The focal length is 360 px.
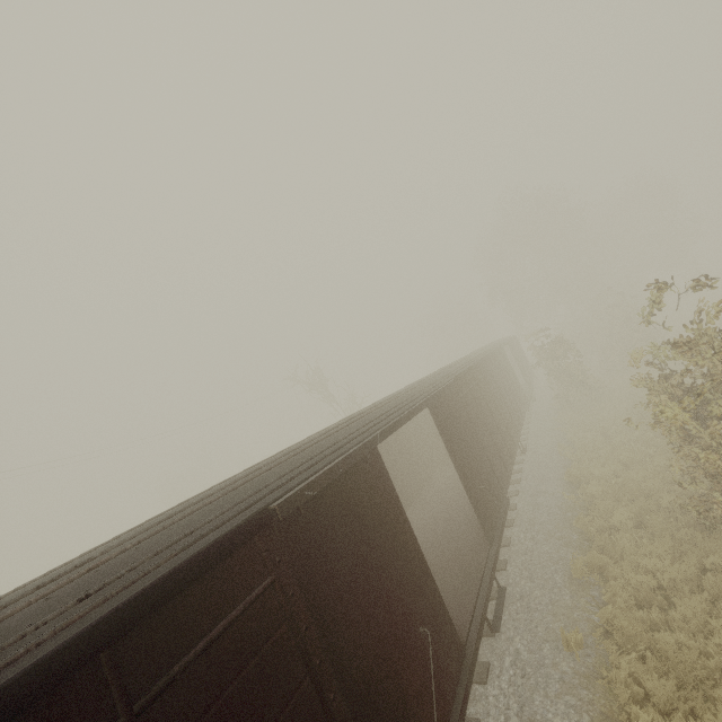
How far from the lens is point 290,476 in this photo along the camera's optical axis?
441 centimetres

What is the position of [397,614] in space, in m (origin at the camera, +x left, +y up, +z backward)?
(-0.46, -3.18, -4.53)

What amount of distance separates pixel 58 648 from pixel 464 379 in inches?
425

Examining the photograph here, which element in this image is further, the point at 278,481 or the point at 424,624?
the point at 424,624

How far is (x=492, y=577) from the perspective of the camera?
6.99 meters

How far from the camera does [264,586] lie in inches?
127

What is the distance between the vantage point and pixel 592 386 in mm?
21141

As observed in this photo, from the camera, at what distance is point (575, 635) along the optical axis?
20.8 feet

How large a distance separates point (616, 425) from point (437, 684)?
15671 mm

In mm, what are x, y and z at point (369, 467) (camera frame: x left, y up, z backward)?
(-124, -1565, -5301)

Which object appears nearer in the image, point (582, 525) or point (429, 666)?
point (429, 666)

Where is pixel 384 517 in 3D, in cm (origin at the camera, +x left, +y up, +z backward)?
(-33, -221, -511)

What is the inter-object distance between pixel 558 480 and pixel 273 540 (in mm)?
12495

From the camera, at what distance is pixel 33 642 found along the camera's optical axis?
213 centimetres

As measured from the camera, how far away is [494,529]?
8.41 metres

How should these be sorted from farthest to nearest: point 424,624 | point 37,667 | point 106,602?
point 424,624, point 106,602, point 37,667

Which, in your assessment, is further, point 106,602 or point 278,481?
point 278,481

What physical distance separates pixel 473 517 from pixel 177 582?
28.1 feet

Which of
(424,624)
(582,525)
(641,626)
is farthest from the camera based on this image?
(582,525)

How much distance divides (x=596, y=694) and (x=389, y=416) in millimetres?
5326

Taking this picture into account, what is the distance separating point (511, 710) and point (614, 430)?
12.9 m

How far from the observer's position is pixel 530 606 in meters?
7.71
